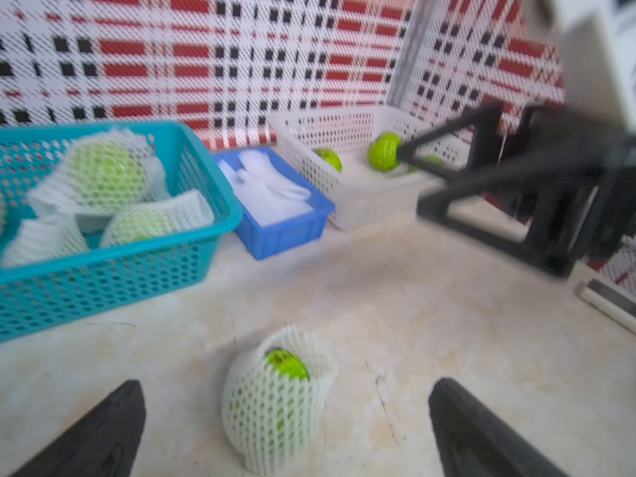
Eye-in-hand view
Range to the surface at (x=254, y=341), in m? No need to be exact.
Roughly 0.32 metres from the viewpoint.
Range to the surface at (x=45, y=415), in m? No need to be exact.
Maybe 0.22 metres.
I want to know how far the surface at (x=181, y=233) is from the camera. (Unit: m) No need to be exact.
It's 0.26 metres away.
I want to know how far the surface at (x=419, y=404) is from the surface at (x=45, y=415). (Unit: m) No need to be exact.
About 0.33 metres apart.
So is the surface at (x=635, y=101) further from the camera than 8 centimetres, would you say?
Yes
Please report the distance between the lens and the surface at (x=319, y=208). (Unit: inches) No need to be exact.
The surface at (x=319, y=208) sits about 18 inches away.
